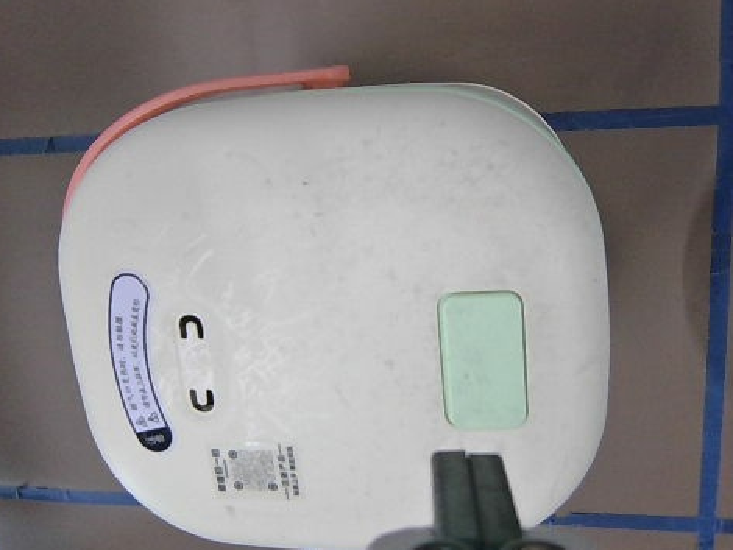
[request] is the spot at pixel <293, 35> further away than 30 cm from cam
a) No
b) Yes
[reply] b)
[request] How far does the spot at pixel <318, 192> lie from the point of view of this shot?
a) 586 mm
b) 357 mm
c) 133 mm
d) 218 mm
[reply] d)
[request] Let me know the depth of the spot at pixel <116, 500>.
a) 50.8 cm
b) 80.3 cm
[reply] a)
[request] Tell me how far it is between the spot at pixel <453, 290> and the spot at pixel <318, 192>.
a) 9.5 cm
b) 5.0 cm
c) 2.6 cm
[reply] b)
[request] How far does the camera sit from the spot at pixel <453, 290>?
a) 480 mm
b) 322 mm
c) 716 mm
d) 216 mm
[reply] d)
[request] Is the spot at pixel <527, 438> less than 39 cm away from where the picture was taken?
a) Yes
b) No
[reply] a)
